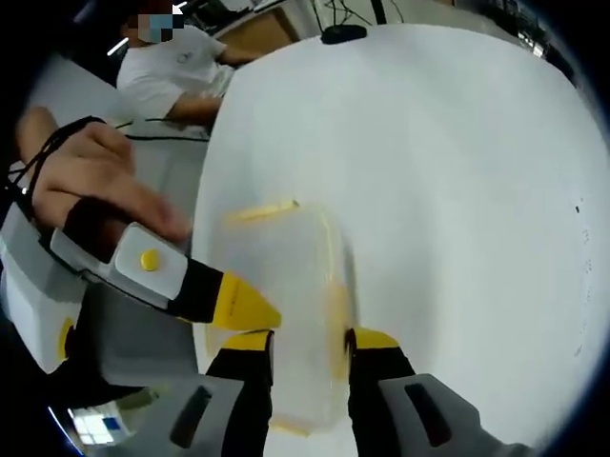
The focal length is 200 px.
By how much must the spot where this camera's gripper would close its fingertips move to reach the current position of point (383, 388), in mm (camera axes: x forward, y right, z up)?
(-76, 15, 2)

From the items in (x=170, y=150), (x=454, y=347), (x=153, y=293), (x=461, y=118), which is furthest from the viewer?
(x=170, y=150)

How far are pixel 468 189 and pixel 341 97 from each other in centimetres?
20.7

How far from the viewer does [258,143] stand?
271 millimetres

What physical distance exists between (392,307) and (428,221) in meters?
0.089

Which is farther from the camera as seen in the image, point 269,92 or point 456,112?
point 269,92

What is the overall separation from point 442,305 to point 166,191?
40.7 centimetres

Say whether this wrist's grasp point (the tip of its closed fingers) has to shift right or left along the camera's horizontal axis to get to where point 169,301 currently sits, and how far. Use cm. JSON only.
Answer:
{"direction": "left", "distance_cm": 6.9}

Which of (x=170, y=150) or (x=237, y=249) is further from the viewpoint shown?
(x=170, y=150)

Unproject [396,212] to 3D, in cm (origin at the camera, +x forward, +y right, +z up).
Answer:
(18.4, 8.6, 2.2)

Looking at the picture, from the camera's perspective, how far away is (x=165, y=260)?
0.065 meters

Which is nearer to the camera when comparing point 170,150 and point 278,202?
point 278,202

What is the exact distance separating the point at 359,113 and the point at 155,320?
1.358 feet

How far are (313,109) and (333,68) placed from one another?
0.118m

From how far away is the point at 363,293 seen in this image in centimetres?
18.0

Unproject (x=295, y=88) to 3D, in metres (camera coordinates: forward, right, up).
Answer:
(0.276, -0.021, 0.249)

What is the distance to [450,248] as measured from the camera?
0.157 metres

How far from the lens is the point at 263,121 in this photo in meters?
0.280

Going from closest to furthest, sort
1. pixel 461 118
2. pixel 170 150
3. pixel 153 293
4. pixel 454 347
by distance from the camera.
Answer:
pixel 153 293, pixel 454 347, pixel 461 118, pixel 170 150

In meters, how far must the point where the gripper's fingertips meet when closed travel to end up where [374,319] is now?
0.071

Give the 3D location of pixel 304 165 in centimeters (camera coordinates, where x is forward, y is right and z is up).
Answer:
(23.3, -0.5, 8.4)

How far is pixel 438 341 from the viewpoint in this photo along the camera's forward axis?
0.466 feet

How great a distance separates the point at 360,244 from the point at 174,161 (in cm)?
33.3

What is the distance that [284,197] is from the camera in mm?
233

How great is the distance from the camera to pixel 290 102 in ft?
0.887

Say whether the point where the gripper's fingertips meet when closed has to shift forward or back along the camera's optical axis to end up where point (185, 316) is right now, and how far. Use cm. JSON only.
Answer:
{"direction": "back", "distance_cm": 5.5}

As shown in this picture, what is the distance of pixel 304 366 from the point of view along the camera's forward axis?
180 millimetres
